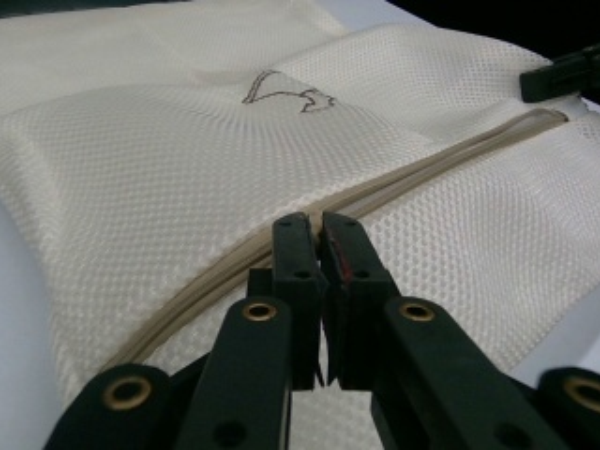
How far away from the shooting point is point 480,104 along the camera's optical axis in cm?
31.4

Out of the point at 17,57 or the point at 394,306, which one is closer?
the point at 394,306

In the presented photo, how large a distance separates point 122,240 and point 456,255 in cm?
13.6

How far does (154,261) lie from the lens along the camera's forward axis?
14.1 centimetres

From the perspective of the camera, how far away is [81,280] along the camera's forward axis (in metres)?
0.148

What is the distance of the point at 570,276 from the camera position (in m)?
0.205

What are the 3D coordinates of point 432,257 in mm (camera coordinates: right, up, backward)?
(52, -13, -165)

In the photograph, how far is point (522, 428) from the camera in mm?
50

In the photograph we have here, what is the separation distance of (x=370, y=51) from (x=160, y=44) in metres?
0.189

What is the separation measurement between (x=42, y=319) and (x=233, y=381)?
0.169m

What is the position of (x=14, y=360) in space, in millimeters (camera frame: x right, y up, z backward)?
(-124, -59, -167)

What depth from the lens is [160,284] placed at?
12.8cm

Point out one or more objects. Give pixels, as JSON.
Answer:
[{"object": "tan zipper", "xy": [439, 160]}, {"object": "cream mesh bag", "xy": [156, 160]}]

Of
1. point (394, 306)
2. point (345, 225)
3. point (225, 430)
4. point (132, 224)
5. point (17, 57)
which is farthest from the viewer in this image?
point (17, 57)

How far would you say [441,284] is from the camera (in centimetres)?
16.2

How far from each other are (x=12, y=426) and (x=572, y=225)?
27.3 cm

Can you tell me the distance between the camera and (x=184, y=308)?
0.125 meters

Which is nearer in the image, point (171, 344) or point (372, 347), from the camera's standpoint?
point (372, 347)
